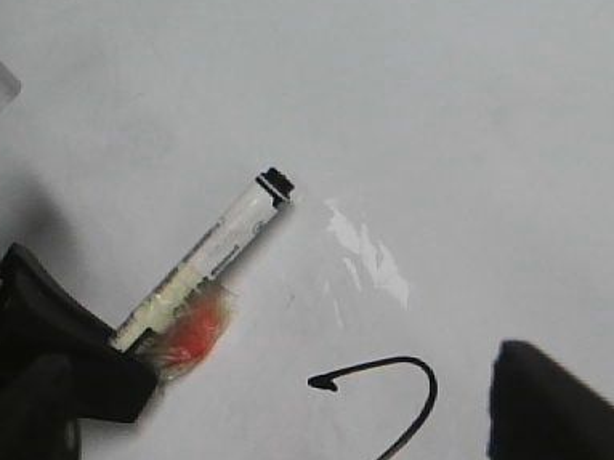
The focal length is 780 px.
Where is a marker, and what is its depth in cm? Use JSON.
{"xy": [266, 196], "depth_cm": 32.6}
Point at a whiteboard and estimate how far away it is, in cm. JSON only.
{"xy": [504, 44], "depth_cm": 30.1}
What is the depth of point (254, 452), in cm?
29.1
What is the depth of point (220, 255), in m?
0.316
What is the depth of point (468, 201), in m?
0.284
